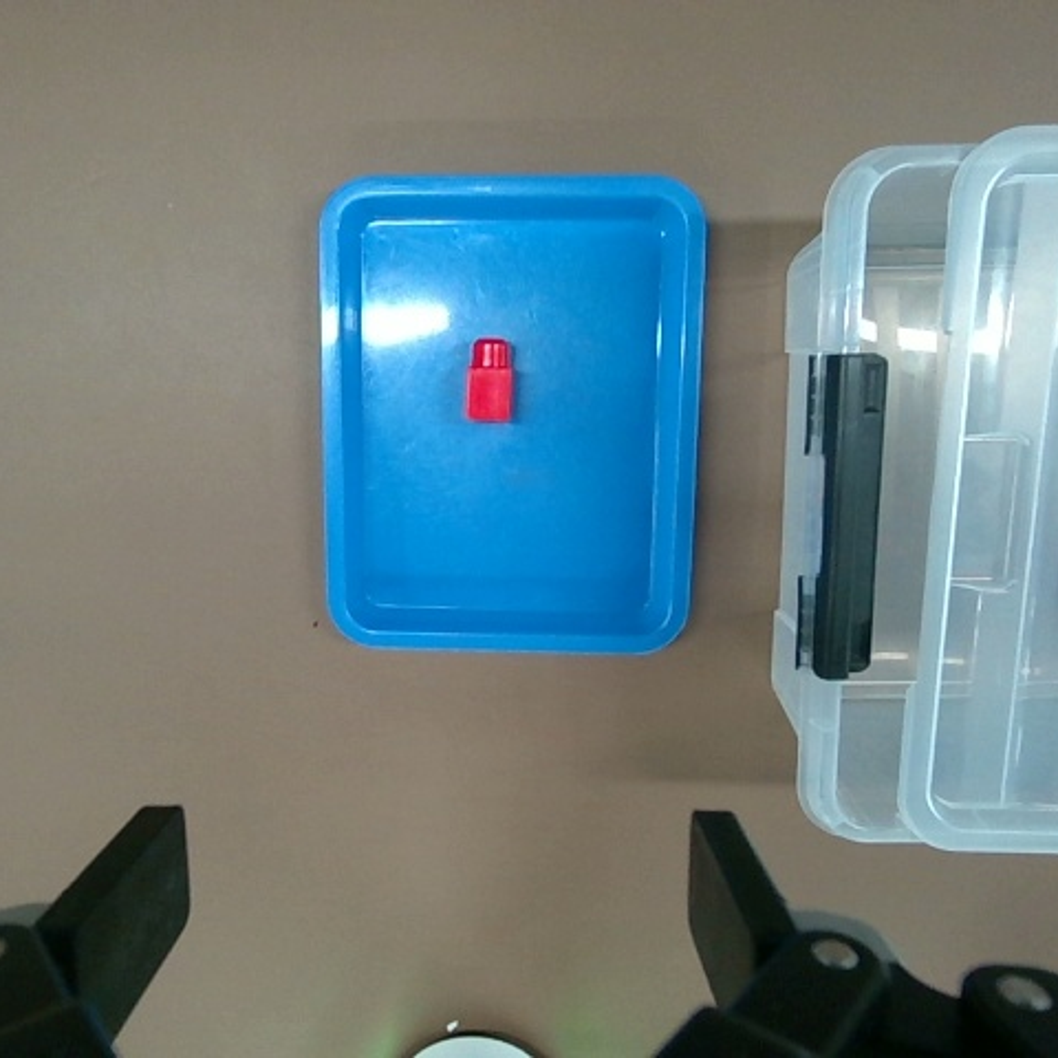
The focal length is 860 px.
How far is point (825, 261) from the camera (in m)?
0.451
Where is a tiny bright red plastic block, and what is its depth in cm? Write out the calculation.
Position in the image: (492, 373)
Endpoints: (489, 338), (489, 422)
Apparent span = 422 - 338 = 84 px
True span ≈ 5.9 cm
Distance from the camera = focal length · true span / apparent span = 860 · 5.9 / 84 = 60.4 cm
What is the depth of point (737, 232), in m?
0.600
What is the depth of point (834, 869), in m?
0.685
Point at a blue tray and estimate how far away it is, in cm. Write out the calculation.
Position in the image: (536, 530)
Endpoints: (512, 177), (512, 649)
Apparent span = 649 - 177 = 472 px
True span ≈ 33.1 cm
Distance from the camera = focal length · true span / apparent span = 860 · 33.1 / 472 = 60.3 cm
